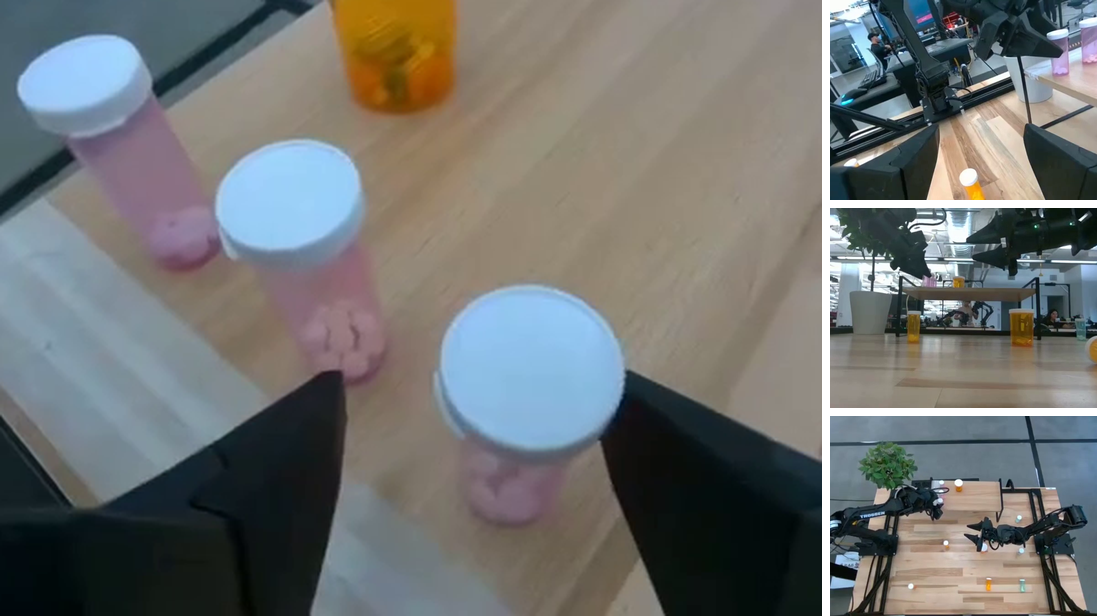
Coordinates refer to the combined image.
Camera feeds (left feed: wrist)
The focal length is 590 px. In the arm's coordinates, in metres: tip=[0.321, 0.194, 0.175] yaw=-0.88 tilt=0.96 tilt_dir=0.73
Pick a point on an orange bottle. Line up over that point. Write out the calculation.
Orange bottle: at (395, 31)
Going straight down, the gripper lands at: (469, 395)
Gap right in the picture: about -0.016 m
Gap up in the picture: about 0.121 m
Picture right, in the arm's axes = (cos(yaw), sin(yaw)) = (cos(-0.88), sin(-0.88)) = (0.637, -0.771)
Picture up, in the arm's axes = (-sin(yaw), cos(yaw)) = (0.771, 0.637)
Move = gap right * picture right + gap up * picture up = -0.016 * (0.637, -0.771) + 0.121 * (0.771, 0.637) = (0.083, 0.089) m
Target = tip + move = (0.321, 0.194) + (0.083, 0.089) = (0.404, 0.283) m
Distance to move = sqrt(0.083^2 + 0.089^2) = 0.122 m
Lined up before moving (within 0.02 m)? 0.122 >= 0.02, so no
